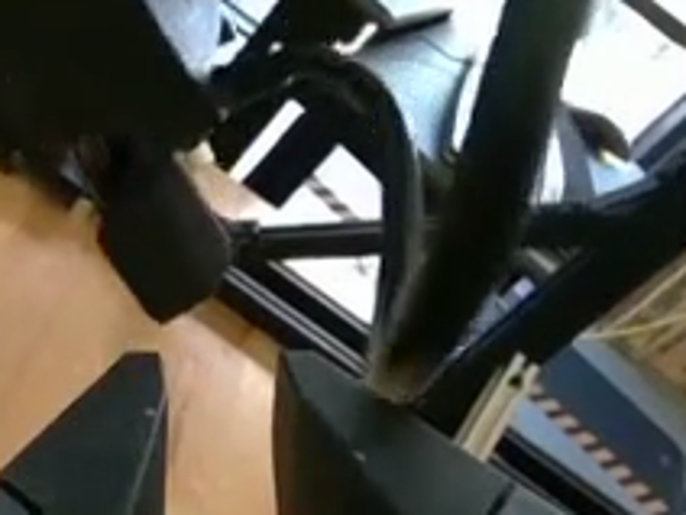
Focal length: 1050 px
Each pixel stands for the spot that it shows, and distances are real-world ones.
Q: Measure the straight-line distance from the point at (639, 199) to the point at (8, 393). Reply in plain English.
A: Somewhere around 16.7 inches.
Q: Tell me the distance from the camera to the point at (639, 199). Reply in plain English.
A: The camera is 28.9 inches from the point at (639, 199).
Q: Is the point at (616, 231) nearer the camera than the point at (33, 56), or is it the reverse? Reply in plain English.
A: The point at (33, 56) sits closer.
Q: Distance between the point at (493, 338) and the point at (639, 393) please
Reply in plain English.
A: Straight line: 124.3 inches.
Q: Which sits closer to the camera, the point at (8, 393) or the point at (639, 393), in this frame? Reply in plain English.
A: The nearer one is the point at (8, 393).
